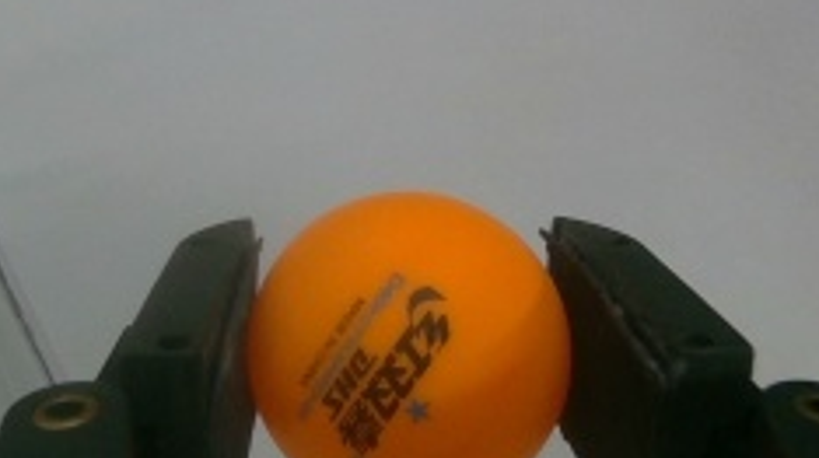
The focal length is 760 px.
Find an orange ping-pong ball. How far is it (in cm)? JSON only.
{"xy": [404, 347], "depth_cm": 8.1}
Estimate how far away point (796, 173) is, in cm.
32.0
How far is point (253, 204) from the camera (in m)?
0.250
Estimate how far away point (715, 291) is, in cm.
27.6
